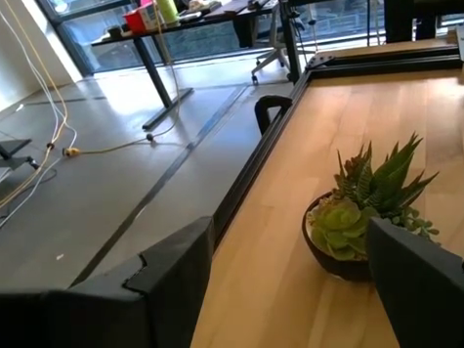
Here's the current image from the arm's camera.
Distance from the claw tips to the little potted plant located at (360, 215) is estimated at 20.6 centimeters.
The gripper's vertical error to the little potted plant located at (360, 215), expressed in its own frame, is 8.2 centimeters down.
